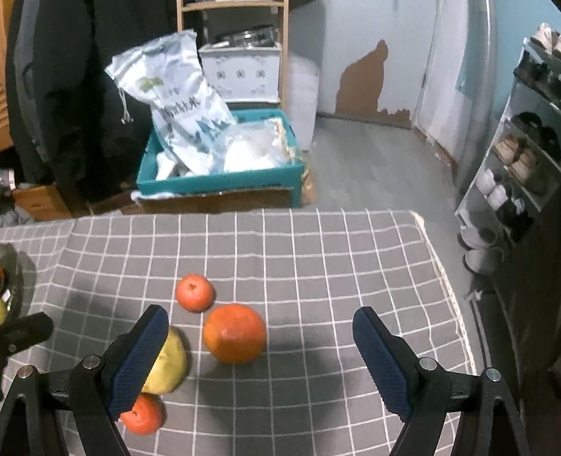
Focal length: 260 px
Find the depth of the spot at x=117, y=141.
I'd estimate 56.1cm.
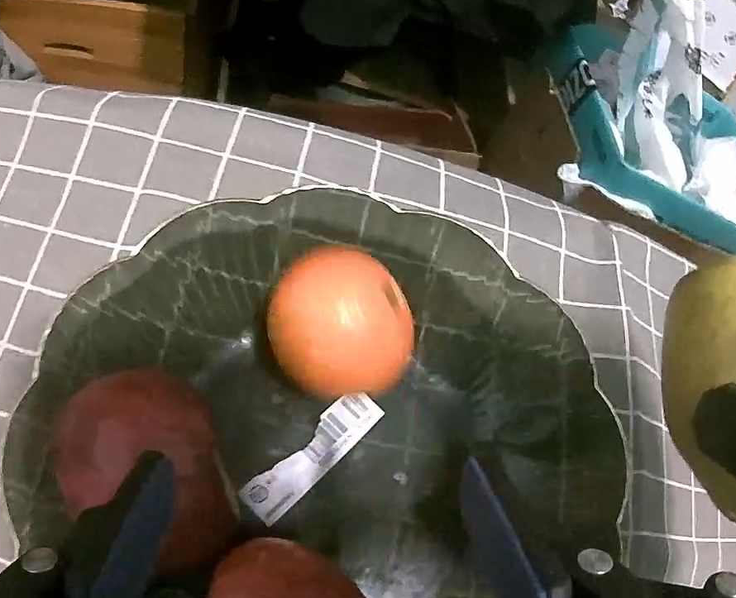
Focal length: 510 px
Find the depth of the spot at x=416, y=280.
I'd estimate 23.6cm.
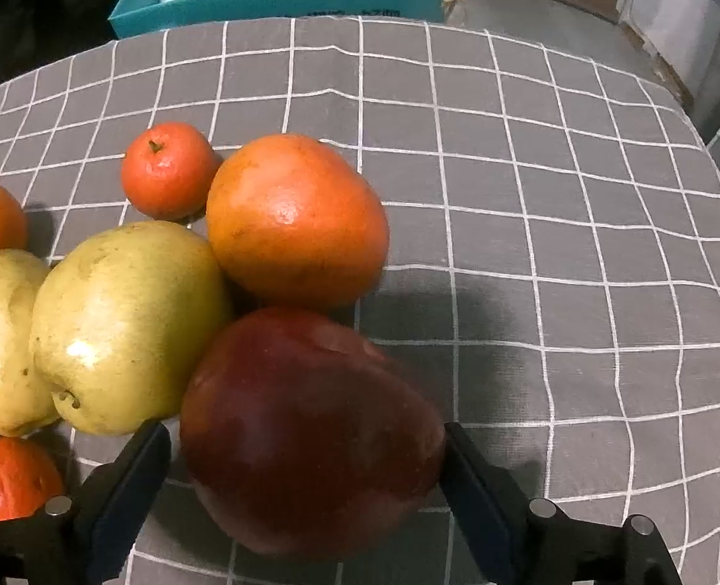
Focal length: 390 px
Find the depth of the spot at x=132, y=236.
I'd estimate 10.1cm.
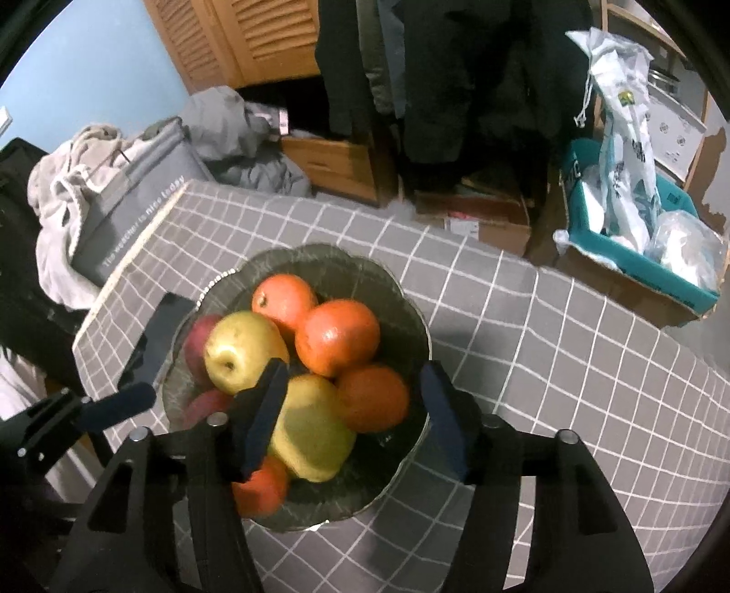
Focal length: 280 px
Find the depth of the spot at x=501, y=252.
I'd estimate 24.0cm.
